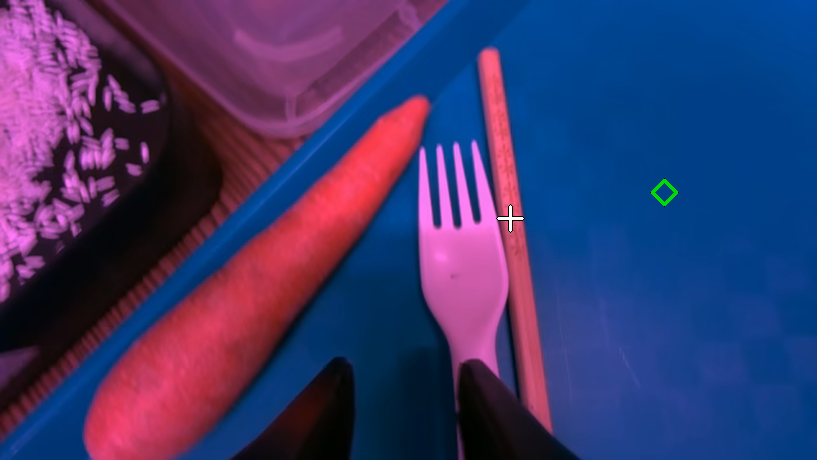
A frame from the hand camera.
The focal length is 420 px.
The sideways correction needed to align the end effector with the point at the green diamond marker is 8.3cm right.
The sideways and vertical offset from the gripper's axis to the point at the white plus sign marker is 3.2cm right and 2.1cm up.
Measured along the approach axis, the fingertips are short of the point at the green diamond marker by 5.4cm.
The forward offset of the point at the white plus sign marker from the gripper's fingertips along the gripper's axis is 4.4cm.
